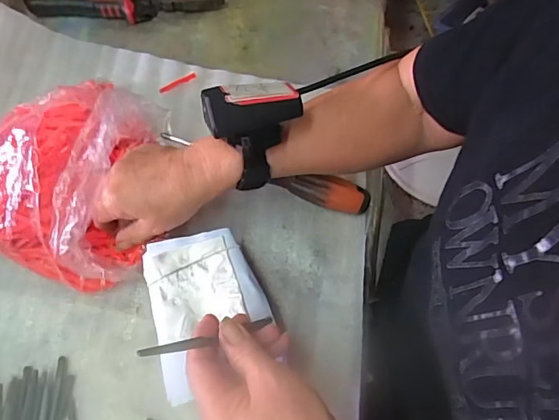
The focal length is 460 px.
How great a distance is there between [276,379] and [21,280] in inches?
10.95

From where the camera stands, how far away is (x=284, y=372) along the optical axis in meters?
0.28

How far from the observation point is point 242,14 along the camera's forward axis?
1.888 feet

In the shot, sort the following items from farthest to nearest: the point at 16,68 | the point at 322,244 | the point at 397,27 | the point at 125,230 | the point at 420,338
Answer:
1. the point at 397,27
2. the point at 16,68
3. the point at 322,244
4. the point at 125,230
5. the point at 420,338

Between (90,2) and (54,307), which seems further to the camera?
(90,2)

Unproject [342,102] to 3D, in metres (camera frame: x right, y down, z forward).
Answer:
(0.050, -0.084, 0.372)

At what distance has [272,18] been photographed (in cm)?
56.8

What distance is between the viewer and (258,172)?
1.217ft

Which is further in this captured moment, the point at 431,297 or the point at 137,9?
the point at 137,9

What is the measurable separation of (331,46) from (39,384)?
1.526ft

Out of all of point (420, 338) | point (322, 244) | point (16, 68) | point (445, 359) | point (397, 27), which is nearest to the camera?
point (445, 359)

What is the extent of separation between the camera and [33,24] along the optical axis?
1.745 ft

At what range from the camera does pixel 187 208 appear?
371 millimetres

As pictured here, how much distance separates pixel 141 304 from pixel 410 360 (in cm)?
23.2

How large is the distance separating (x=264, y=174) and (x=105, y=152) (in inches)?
5.05

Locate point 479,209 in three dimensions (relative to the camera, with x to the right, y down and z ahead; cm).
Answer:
(11.5, 0.0, 26.8)

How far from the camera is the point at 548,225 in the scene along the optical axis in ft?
0.73

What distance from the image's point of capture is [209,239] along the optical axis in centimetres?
38.9

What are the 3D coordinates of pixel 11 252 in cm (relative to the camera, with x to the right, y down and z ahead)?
(-23.7, 3.8, 40.3)

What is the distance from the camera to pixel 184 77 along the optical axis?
0.53 meters

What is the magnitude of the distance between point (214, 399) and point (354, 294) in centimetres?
18.8

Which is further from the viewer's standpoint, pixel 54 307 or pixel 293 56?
pixel 293 56
